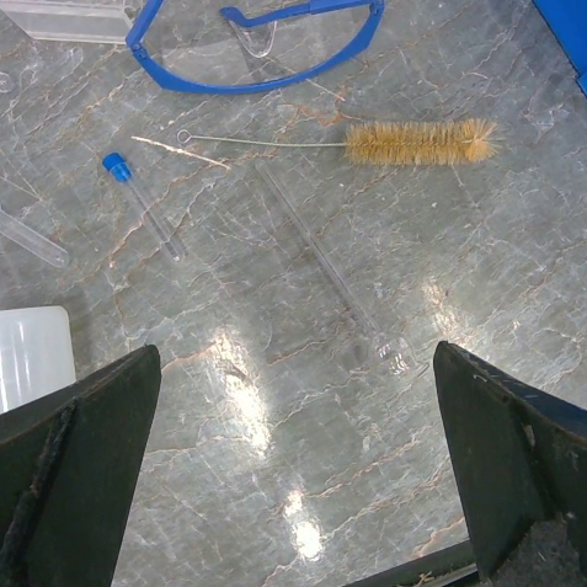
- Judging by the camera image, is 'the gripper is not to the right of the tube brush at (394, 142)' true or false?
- True
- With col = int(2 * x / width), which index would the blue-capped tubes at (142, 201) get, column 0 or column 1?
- Column 0
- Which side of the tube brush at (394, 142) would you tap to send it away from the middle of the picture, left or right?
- Left
